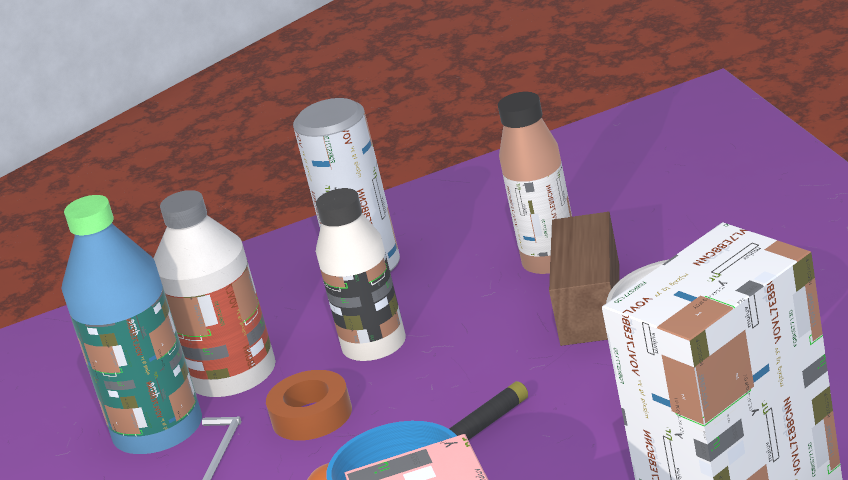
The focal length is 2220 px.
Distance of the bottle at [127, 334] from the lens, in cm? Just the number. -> 148
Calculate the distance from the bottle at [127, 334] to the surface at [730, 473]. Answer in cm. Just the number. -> 43
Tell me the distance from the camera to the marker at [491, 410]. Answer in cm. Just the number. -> 146
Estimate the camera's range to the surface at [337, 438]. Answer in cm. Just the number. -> 149
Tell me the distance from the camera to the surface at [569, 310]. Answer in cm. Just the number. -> 152
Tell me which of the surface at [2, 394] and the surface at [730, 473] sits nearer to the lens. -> surface at [730, 473]
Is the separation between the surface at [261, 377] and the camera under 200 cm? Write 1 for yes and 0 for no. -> 1
